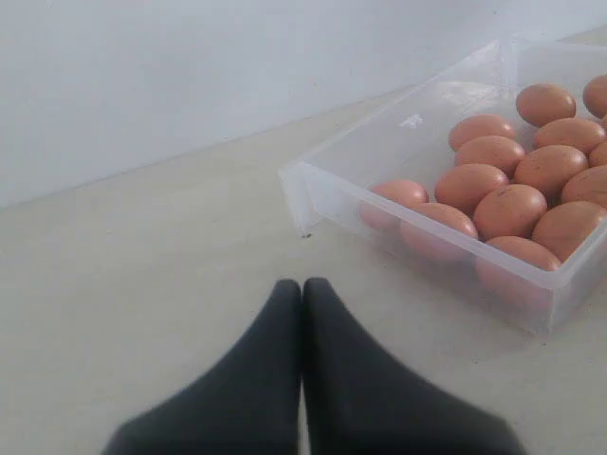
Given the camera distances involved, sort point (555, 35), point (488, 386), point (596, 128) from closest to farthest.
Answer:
1. point (488, 386)
2. point (596, 128)
3. point (555, 35)

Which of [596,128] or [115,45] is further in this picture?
[115,45]

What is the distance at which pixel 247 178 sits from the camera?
48.4 cm

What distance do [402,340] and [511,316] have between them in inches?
2.53

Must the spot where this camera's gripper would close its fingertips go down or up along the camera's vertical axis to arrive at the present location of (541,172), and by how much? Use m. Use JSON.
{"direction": "up", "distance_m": 0.055}

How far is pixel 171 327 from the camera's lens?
33.5 centimetres

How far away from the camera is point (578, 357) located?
24.7cm

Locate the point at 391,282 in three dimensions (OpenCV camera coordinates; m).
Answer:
(0.061, 0.052, 0.319)

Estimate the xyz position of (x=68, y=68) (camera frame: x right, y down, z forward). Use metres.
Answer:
(-0.231, -0.137, 0.469)

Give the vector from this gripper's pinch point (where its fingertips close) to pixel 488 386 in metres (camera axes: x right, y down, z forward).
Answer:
(0.096, 0.062, 0.125)

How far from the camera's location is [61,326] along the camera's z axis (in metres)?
0.362

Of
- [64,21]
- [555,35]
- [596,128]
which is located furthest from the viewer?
[555,35]

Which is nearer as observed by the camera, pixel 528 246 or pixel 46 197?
pixel 528 246

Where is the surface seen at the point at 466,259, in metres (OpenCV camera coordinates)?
(0.093, 0.030, 0.266)

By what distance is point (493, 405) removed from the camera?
9.31 inches

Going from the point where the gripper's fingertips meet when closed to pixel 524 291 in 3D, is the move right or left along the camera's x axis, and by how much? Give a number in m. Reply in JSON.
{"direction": "right", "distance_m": 0.116}

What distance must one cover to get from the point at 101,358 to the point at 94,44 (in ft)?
0.997

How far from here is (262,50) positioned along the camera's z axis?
512 millimetres

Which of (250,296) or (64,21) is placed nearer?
(250,296)

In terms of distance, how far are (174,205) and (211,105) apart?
0.130m

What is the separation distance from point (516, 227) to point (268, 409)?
0.268 meters

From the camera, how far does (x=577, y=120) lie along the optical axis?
34.4 centimetres

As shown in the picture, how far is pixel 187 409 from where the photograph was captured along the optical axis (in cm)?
6.1

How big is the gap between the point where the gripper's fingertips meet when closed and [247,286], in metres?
0.236

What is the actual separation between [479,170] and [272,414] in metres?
0.300

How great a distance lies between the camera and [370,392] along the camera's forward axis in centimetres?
6.5

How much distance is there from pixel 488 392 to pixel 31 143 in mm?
492
